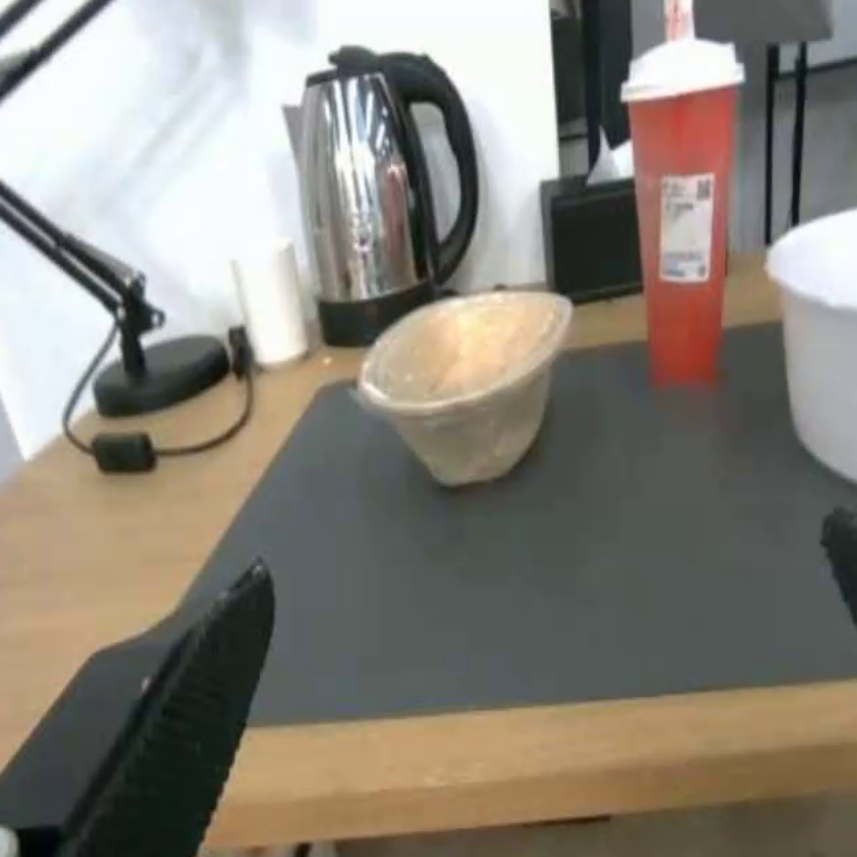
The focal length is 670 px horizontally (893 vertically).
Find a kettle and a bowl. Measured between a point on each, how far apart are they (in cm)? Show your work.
Kettle: at (382, 261), depth ≈ 75.2 cm
Bowl: at (459, 371), depth ≈ 55.1 cm
Gap across the image ≈ 15.5 cm
Depth gap = 75.2 - 55.1 = 20.1 cm
Total distance = sqrt(gap across the image^2 + depth gap^2) = sqrt(15.5^2 + 20.1^2) = 25.4 cm
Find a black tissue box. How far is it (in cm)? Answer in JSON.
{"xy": [592, 227], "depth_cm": 74.6}
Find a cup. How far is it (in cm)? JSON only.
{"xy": [682, 88], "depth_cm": 45.1}
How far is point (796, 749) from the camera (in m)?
0.261
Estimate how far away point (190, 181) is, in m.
0.877
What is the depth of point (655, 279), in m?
0.521
